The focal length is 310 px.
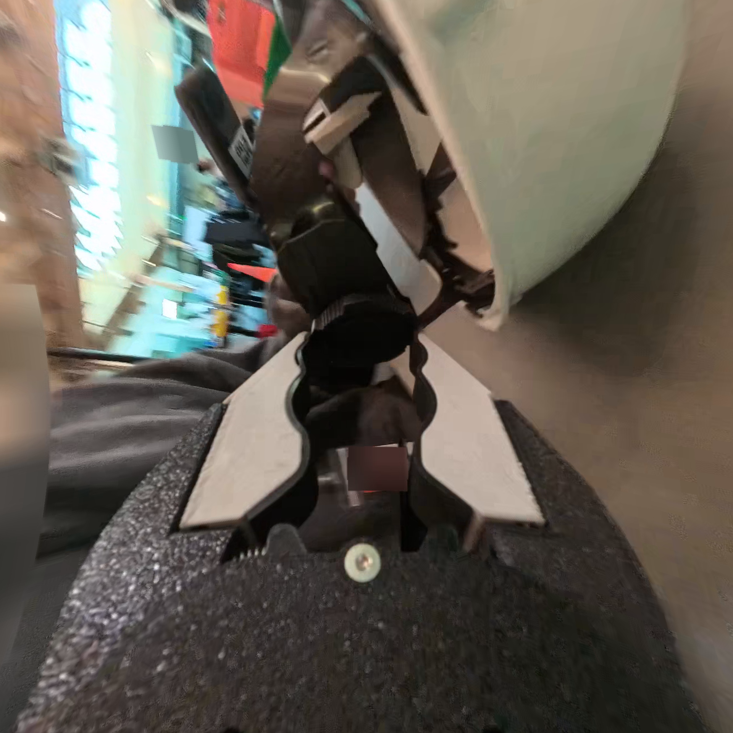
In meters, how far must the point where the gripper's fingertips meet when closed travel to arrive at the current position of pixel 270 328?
4.14

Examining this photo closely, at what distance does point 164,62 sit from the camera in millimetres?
4618

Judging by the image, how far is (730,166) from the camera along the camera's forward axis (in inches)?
5.78

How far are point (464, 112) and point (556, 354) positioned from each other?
174mm

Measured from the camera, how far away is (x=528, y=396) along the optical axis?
22.4cm

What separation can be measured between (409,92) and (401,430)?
0.35m

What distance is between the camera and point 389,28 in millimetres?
82

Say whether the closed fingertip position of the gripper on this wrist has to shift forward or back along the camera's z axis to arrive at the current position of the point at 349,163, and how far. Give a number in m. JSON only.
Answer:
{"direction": "forward", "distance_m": 0.126}

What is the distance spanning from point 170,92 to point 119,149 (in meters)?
1.17

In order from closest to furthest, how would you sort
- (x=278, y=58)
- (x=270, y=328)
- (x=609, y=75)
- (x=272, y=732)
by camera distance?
1. (x=272, y=732)
2. (x=609, y=75)
3. (x=278, y=58)
4. (x=270, y=328)

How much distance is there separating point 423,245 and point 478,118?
0.18 m

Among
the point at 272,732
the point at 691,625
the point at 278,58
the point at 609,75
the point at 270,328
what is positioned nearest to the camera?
the point at 272,732

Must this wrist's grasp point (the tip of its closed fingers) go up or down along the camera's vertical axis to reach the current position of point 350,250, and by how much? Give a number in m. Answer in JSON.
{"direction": "up", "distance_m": 0.030}

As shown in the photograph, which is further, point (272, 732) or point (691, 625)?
point (691, 625)

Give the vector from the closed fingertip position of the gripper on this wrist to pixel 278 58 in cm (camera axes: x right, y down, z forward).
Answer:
(-30.0, -104.3, 90.4)

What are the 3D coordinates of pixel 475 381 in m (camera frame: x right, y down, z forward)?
(0.036, 0.005, 0.101)

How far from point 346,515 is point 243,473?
28.1 cm

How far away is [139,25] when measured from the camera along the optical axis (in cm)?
436.9

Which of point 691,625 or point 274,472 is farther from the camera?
point 691,625

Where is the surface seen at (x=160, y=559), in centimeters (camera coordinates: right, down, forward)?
(-3.7, 3.5, 5.6)

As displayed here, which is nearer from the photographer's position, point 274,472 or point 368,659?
point 368,659

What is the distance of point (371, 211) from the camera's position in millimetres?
462

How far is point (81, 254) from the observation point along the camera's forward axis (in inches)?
191.45

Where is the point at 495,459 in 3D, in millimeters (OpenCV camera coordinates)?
(31, 22, 74)

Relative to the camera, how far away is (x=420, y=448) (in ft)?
0.25

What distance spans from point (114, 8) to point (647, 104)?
7.24 metres

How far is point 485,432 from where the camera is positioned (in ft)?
0.27
